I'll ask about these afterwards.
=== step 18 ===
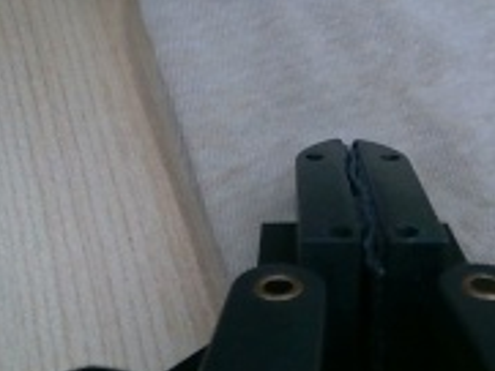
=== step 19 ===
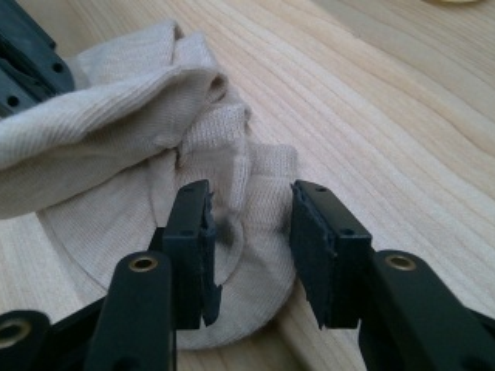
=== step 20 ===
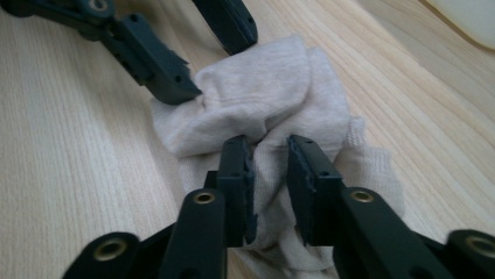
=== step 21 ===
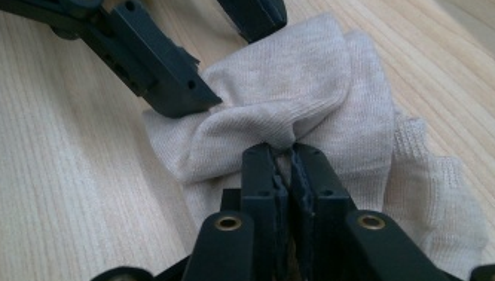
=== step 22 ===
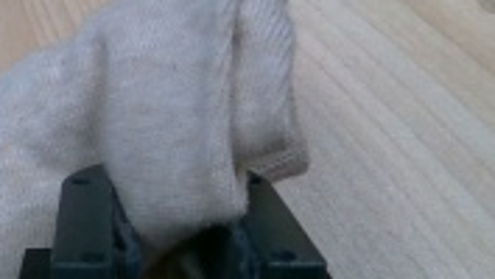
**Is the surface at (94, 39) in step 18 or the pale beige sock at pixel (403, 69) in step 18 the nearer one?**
Closer: the pale beige sock at pixel (403, 69) in step 18

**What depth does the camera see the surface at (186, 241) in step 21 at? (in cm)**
About 10.9 cm from the camera.

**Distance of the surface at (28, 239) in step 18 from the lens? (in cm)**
About 11.6 cm from the camera.

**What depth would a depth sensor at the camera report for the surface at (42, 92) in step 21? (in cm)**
I'd estimate 13.8 cm.

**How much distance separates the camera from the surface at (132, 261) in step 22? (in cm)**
7.9 cm or so.

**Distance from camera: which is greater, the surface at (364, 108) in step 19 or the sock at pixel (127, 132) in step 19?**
the surface at (364, 108) in step 19

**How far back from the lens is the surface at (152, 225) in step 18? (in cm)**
11.7 cm, roughly.

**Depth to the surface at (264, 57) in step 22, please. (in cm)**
Roughly 8.9 cm from the viewpoint.

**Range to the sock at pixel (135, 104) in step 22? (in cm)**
The depth is 8.5 cm.

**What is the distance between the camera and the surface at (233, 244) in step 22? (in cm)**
Approximately 8.1 cm.

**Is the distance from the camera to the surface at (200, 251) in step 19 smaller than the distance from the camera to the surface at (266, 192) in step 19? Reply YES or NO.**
YES.

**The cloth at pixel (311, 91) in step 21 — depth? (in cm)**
Maybe 9.2 cm.

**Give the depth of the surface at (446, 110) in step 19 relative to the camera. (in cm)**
13.9 cm from the camera.

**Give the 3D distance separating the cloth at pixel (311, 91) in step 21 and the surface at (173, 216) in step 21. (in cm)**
Best guess: 6.3 cm.

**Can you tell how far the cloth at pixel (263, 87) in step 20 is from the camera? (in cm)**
Close to 9.7 cm.

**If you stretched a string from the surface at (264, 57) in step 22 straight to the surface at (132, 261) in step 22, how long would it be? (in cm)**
I get 3.4 cm.

